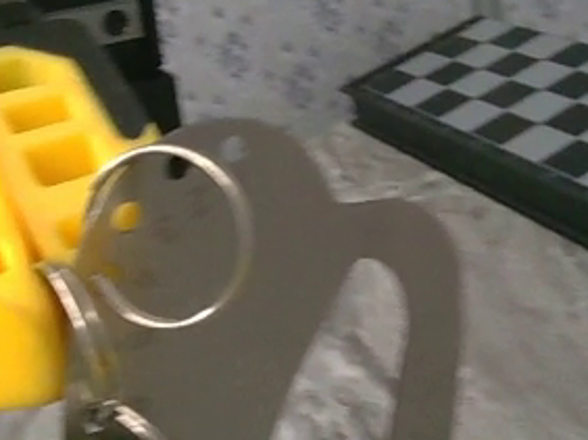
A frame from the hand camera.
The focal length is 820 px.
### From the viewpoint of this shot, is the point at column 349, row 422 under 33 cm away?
no

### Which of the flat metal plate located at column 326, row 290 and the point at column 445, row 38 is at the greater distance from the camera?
the point at column 445, row 38

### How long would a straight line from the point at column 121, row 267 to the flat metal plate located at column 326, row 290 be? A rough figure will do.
about 3 cm

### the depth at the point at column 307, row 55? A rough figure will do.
about 86 cm

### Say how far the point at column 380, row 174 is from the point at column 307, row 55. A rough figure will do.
about 19 cm

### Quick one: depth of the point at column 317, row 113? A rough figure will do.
about 89 cm

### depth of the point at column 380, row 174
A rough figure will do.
about 74 cm

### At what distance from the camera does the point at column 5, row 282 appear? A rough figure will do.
about 11 cm

